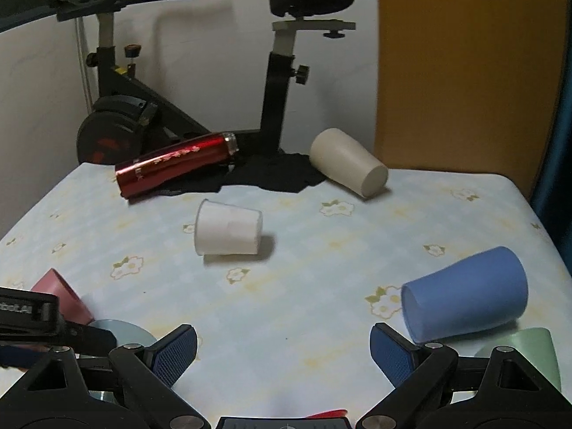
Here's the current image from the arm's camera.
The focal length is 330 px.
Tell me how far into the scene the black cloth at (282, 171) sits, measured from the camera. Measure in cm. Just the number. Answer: 50.5
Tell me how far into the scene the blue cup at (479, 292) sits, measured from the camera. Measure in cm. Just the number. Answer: 23.2
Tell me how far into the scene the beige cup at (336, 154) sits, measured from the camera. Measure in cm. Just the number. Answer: 44.6
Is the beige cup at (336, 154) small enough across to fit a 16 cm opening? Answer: yes
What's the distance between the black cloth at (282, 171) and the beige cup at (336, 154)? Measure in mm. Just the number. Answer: 98
